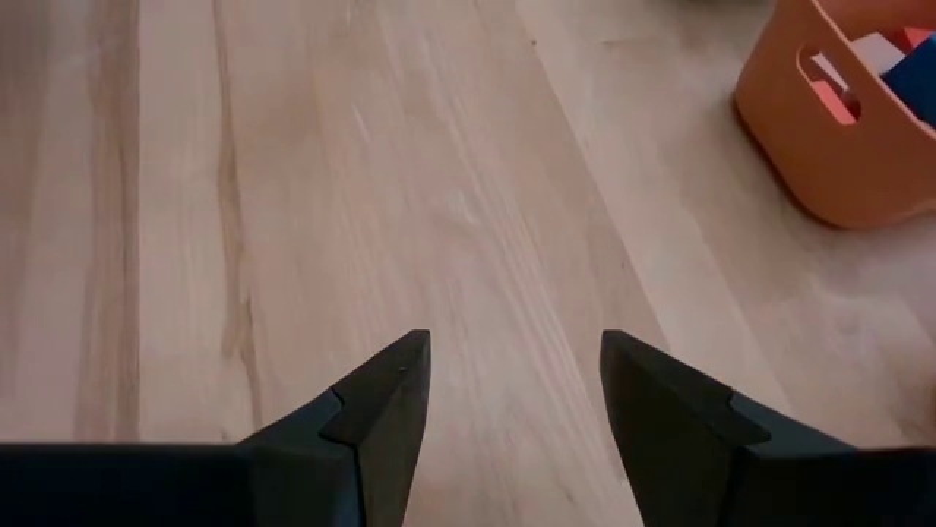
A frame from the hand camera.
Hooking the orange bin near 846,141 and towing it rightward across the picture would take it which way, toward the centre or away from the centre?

Away from the centre

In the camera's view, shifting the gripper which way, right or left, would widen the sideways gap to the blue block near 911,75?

Left

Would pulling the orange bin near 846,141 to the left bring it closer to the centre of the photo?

Yes

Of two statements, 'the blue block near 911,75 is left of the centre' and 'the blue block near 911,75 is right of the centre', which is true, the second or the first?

The second

